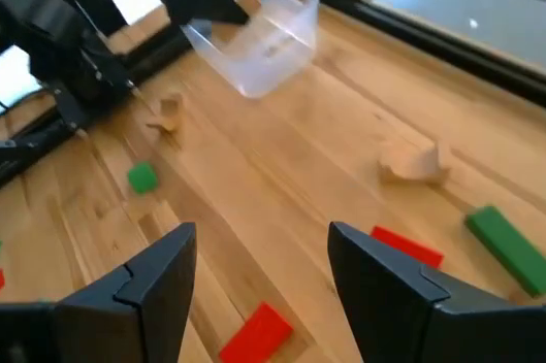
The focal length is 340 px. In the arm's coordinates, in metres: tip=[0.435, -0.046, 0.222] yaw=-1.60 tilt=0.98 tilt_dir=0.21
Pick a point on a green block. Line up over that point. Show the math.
Green block: at (534, 271)
Going straight down, the gripper lands at: (334, 337)
Offset right in the image ≈ 0.160 m
Offset up in the image ≈ 0.039 m
Image right, in the arm's axes = (cos(yaw), sin(yaw)) = (cos(-1.60), sin(-1.60)) = (-0.029, -1.000)
Image up, in the arm's axes = (-sin(yaw), cos(yaw)) = (1.000, -0.029)
Move = offset right * image right + offset up * image up = 0.160 * (-0.029, -1.000) + 0.039 * (1.000, -0.029) = (0.034, -0.161) m
New position = tip + move = (0.435, -0.046) + (0.034, -0.161) = (0.469, -0.207) m
Distance to move = sqrt(0.034^2 + (-0.161)^2) = 0.165 m
Lined up before moving (within 0.02 m)? 0.165 >= 0.02, so no
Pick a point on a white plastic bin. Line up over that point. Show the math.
White plastic bin: at (270, 50)
Going straight down, the gripper lands at: (334, 337)
Offset right in the image ≈ -0.019 m
Offset up in the image ≈ 0.307 m
Image right, in the arm's axes = (cos(yaw), sin(yaw)) = (cos(-1.60), sin(-1.60)) = (-0.029, -1.000)
Image up, in the arm's axes = (-sin(yaw), cos(yaw)) = (1.000, -0.029)
Move = offset right * image right + offset up * image up = -0.019 * (-0.029, -1.000) + 0.307 * (1.000, -0.029) = (0.308, 0.010) m
New position = tip + move = (0.435, -0.046) + (0.308, 0.010) = (0.743, -0.036) m
Distance to move = sqrt(0.308^2 + 0.010^2) = 0.308 m
Lined up before moving (within 0.02 m)? 0.308 >= 0.02, so no
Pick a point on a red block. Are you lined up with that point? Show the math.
Red block: at (265, 331)
Going straight down, the gripper lands at: (334, 337)
Offset right in the image ≈ -0.054 m
Offset up in the image ≈ 0.003 m
Image right, in the arm's axes = (cos(yaw), sin(yaw)) = (cos(-1.60), sin(-1.60)) = (-0.029, -1.000)
Image up, in the arm's axes = (-sin(yaw), cos(yaw)) = (1.000, -0.029)
Move = offset right * image right + offset up * image up = -0.054 * (-0.029, -1.000) + 0.003 * (1.000, -0.029) = (0.005, 0.054) m
New position = tip + move = (0.435, -0.046) + (0.005, 0.054) = (0.440, 0.008) m
Distance to move = sqrt(0.005^2 + 0.054^2) = 0.054 m
Lined up (within 0.02 m)? 0.054 >= 0.02, so no
